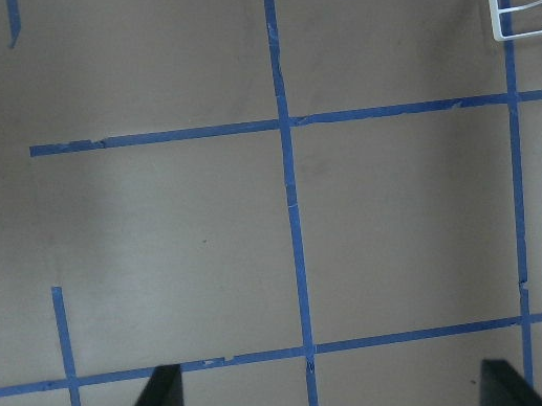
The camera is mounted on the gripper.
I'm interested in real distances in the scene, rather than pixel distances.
line length the spot at pixel (462, 160) to the spot at pixel (501, 23) ... 143mm
distance camera to the spot at pixel (501, 23) ... 482mm
the spot at pixel (517, 294) depth (from camera) ... 517mm
camera-to-spot at pixel (462, 160) distance ... 498mm
distance camera to the spot at pixel (482, 34) ... 484mm
measured depth of the spot at pixel (63, 168) ... 489mm
